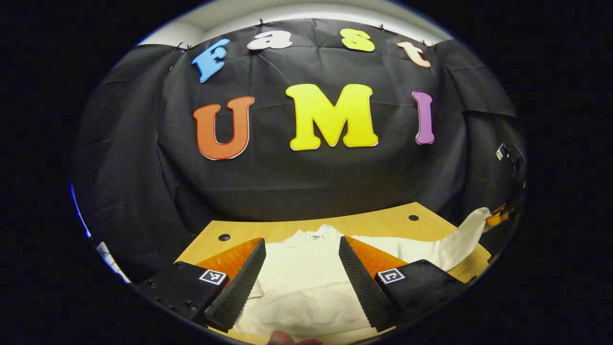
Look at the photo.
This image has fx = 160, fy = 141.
Estimate how far the garment at (301, 282) lies from the spot at pixel (346, 183) in the physical scene. In millimetres, please. Reply in plain English. Measured in 3D, the distance from the spot at pixel (346, 183) to the garment at (301, 282) is 434 millimetres.
how far away is the spot at pixel (325, 154) from the camera in this shot
In millimetres, please. Reply in plain English. From where the picture was taken, the spot at pixel (325, 154) is about 557 millimetres away.
Which would the camera see as farther away: the spot at pixel (397, 113) or the garment at (301, 282)? Reply in plain English. Comparing how far the spot at pixel (397, 113) and the garment at (301, 282) are from the camera, the farther is the spot at pixel (397, 113).
Can you measure the spot at pixel (371, 119) to the spot at pixel (386, 126), in millimetres? Reply in plain English. The spot at pixel (386, 126) lies at a distance from the spot at pixel (371, 119) of about 72 millimetres.
dist the spot at pixel (397, 113) to the spot at pixel (266, 263), in millimetres? Reply in plain English. The spot at pixel (397, 113) and the spot at pixel (266, 263) are 764 millimetres apart.
Give the depth of the spot at pixel (386, 126) relative to the camera. In millimetres, please. Reply in plain English. The distance between the lens and the spot at pixel (386, 126) is 534 millimetres.
